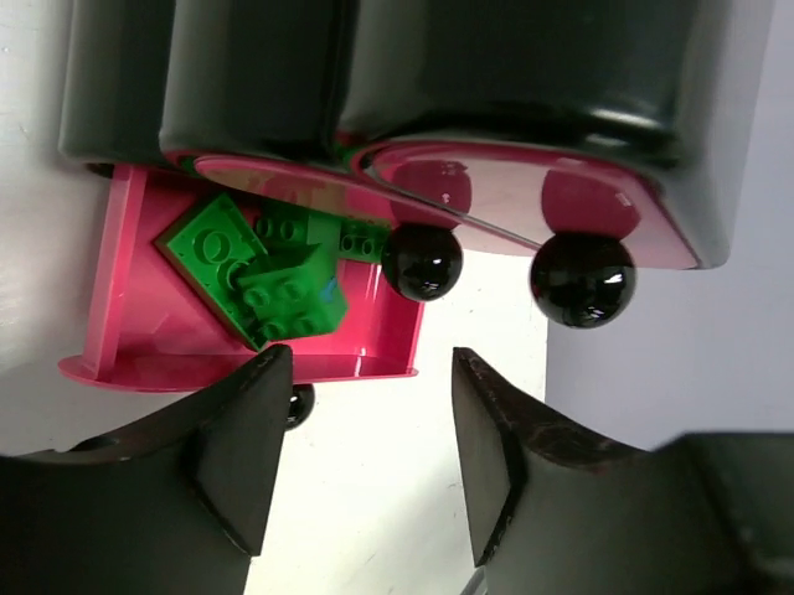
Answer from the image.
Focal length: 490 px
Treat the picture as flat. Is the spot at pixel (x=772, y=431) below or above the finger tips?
The spot at pixel (x=772, y=431) appears below the finger tips in the picture.
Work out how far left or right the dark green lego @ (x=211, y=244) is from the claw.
Something like 0.065 m to the left.
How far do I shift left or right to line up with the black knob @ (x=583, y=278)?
Probably 0.060 m to the right.
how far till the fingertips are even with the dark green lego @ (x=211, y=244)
Estimated 0.057 m.
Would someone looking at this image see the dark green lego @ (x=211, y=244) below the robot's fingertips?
No.
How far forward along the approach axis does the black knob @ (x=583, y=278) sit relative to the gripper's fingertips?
0.011 m along the approach axis.
